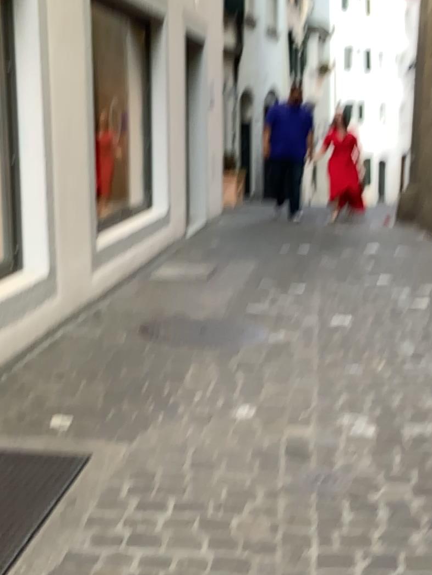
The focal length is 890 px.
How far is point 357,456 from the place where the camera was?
3.23 m

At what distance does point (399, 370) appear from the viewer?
4.16 m

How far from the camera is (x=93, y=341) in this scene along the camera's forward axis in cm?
471

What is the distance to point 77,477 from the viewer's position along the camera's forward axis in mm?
3038

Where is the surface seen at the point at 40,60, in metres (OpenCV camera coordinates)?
(-0.91, -1.17, 4.51)

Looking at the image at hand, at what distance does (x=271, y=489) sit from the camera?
2.95 meters

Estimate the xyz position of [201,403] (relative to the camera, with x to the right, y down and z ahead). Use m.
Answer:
(-0.06, 0.50, 3.82)

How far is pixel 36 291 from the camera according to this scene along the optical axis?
4.53 meters

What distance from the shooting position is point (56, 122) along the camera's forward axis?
4681mm

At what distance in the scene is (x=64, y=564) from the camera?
2.47 m

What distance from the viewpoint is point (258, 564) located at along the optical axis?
2475 mm
